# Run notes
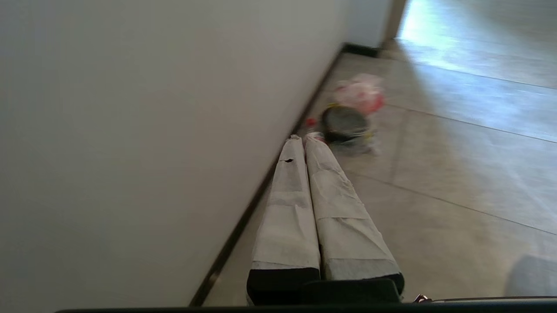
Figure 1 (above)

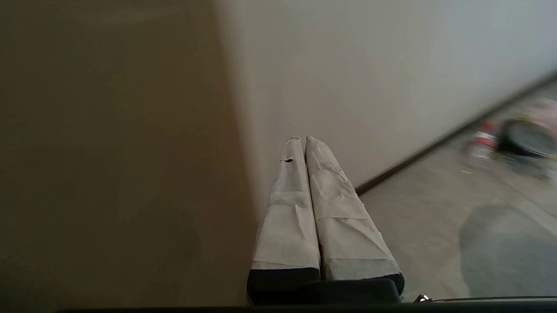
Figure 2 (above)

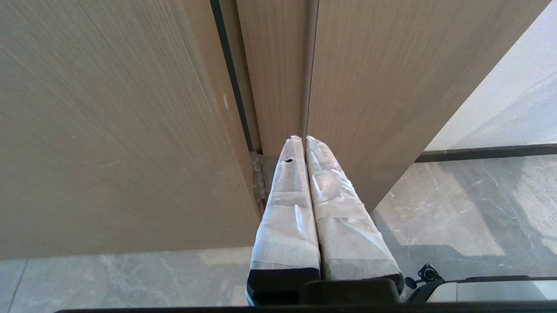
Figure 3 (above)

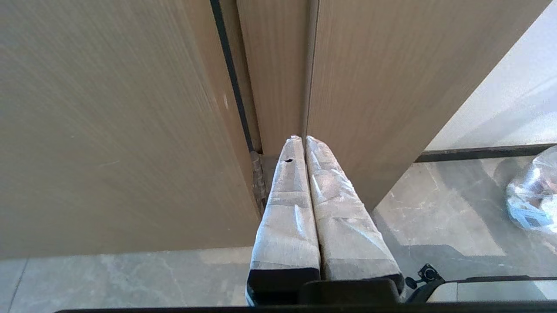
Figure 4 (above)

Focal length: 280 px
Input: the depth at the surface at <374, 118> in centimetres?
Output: 32.8
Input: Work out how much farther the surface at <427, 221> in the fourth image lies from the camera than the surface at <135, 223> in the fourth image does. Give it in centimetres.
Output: 23.8
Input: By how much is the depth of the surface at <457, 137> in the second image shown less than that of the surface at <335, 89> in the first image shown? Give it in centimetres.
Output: 21.3
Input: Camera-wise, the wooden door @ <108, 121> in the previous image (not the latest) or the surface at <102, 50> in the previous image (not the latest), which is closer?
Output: surface at <102, 50> in the previous image (not the latest)
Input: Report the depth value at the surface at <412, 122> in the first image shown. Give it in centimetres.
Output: 108.7
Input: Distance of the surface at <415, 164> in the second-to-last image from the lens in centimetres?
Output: 78.7
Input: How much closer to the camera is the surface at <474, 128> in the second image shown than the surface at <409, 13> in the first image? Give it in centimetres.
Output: 71.0
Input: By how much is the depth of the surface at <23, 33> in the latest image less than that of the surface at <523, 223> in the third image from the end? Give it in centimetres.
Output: 64.2
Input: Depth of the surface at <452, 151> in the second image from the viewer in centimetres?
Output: 98.3
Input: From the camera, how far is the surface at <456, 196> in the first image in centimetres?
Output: 85.9
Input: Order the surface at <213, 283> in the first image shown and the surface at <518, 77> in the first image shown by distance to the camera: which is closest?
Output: surface at <213, 283> in the first image shown
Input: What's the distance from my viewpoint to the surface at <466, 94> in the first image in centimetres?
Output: 119.0
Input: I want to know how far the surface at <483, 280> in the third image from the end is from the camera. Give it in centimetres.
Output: 69.8
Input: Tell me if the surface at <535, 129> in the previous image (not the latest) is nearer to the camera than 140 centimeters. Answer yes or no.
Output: Yes
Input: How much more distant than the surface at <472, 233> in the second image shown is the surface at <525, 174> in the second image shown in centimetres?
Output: 12.3
